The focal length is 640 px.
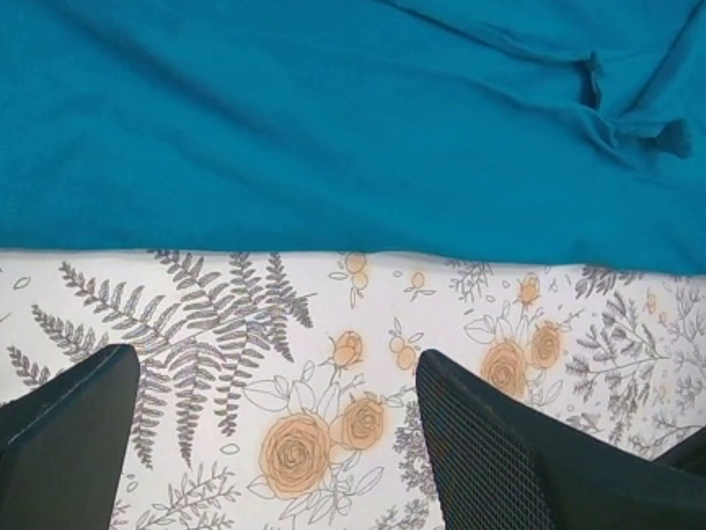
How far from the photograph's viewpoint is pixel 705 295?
0.528 meters

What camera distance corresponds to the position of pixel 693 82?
1.634 feet

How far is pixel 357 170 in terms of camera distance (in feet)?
1.051

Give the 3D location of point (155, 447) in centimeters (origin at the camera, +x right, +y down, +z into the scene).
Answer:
(-8.3, 7.7, 26.0)

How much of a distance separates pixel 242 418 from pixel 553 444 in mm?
213

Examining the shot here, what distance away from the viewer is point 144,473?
0.257 meters

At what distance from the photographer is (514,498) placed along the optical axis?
0.088 meters

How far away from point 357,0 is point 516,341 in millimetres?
214

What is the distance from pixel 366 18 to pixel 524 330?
20.4 centimetres

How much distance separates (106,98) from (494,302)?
0.244 m

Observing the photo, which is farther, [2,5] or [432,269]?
[432,269]

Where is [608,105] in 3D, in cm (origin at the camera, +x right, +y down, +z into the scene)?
(16.5, -10.3, 43.8)

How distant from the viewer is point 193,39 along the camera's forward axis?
0.268 metres

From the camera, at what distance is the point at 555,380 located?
41.8 centimetres

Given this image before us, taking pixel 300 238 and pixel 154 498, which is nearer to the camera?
pixel 154 498

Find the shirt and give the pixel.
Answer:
(307, 98)

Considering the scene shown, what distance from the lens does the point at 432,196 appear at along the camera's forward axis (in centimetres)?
35.1
